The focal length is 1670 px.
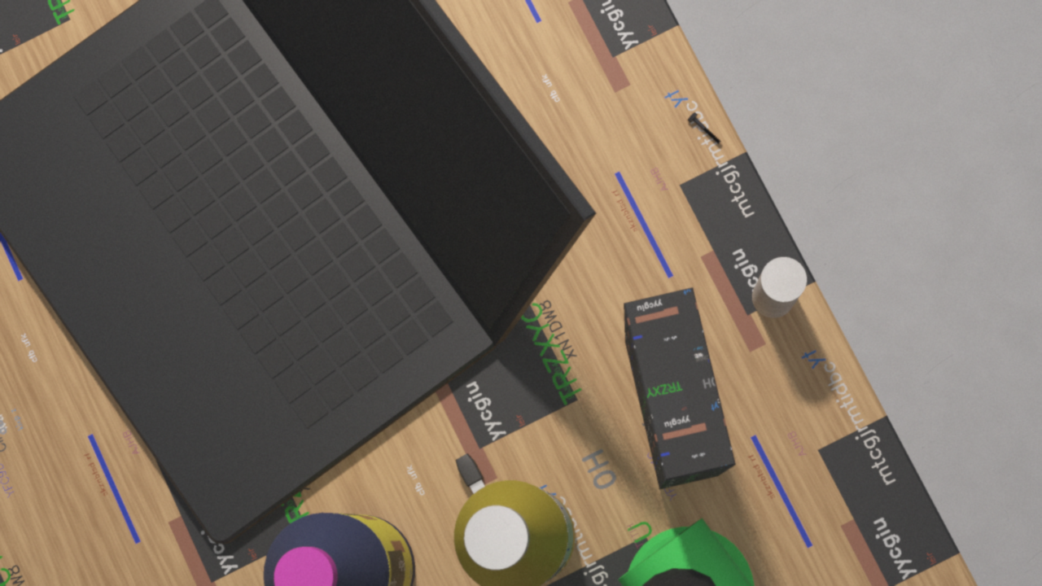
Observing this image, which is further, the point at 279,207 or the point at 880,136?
the point at 880,136

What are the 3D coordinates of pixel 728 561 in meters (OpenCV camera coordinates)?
(0.113, 0.146, 0.907)

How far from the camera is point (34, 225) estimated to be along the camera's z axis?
1.06 metres

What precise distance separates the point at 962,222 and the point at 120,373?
1.20m

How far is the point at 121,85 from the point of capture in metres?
1.06

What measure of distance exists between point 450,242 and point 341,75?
0.12m

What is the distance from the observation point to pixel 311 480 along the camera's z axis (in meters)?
1.02

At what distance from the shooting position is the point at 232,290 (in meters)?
1.04

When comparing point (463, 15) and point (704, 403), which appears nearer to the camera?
point (704, 403)

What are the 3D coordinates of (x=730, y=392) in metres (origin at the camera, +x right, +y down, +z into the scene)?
(0.129, 0.061, 1.025)

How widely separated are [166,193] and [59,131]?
82mm

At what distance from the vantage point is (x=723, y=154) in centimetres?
104.6

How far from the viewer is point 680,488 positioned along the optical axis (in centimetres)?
101.8

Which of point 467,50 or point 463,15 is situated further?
point 463,15

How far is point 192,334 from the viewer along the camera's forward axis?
1.04 m

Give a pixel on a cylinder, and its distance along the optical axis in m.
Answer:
[779, 287], 0.958 m

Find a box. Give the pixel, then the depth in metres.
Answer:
(676, 388), 0.847 metres

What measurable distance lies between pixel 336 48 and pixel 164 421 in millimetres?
255

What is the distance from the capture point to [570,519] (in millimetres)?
984
